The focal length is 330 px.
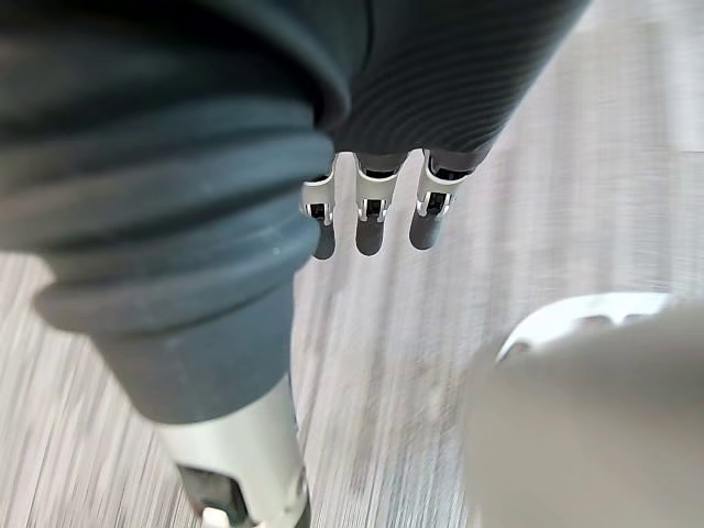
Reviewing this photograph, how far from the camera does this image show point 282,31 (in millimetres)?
46

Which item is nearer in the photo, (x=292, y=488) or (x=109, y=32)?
(x=109, y=32)

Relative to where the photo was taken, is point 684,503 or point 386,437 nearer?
point 684,503

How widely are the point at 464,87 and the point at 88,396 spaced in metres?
1.115

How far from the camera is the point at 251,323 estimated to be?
0.196 feet

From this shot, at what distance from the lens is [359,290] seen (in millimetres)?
624

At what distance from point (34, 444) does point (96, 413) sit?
0.971 feet

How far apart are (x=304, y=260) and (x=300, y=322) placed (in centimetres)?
60.6

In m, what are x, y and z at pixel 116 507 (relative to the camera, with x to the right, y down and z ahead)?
(-0.537, 0.542, 0.771)

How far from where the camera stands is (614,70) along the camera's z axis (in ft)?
1.721

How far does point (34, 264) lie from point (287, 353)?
1.413 metres

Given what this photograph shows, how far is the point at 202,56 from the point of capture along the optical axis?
4.5 cm

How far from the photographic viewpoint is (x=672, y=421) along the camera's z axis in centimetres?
15.5

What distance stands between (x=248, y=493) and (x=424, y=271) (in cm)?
54.7

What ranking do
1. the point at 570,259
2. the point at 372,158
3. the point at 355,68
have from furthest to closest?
1. the point at 570,259
2. the point at 372,158
3. the point at 355,68

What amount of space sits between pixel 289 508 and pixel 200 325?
4.5cm

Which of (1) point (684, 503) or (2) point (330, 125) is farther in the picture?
(1) point (684, 503)

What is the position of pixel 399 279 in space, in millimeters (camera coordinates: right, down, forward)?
(100, 5, 598)

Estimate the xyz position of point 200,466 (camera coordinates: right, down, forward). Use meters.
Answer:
(-0.027, 0.036, 0.063)

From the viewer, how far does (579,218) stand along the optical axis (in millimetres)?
510

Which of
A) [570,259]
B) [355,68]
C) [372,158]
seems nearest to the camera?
[355,68]

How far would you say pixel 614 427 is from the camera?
0.579 ft

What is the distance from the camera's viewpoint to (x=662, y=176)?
478 millimetres
